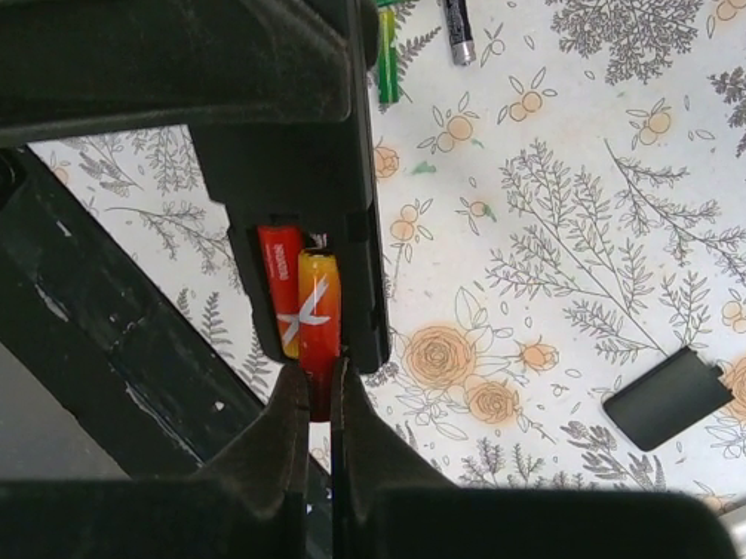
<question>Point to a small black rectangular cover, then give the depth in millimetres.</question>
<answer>(x=663, y=398), 315 millimeters</answer>
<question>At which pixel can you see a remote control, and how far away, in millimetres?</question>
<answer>(x=298, y=178), 121 millimeters</answer>
